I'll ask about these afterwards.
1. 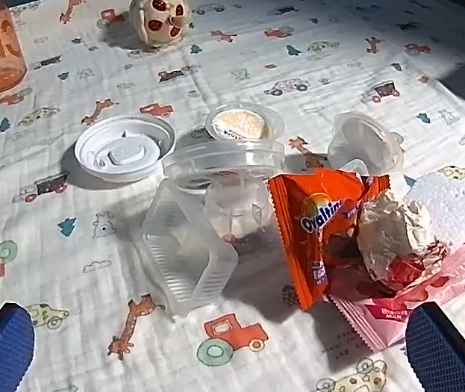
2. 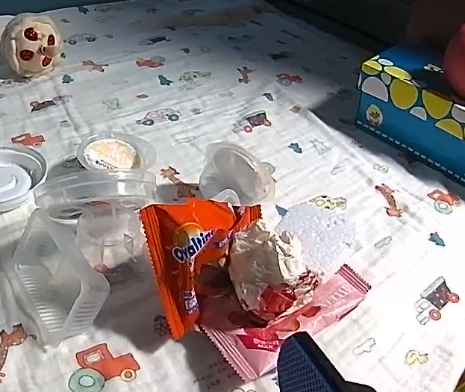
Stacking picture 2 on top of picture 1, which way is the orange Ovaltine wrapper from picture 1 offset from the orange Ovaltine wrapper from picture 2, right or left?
right

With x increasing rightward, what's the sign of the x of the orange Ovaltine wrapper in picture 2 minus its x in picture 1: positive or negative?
negative

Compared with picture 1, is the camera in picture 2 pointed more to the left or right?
right

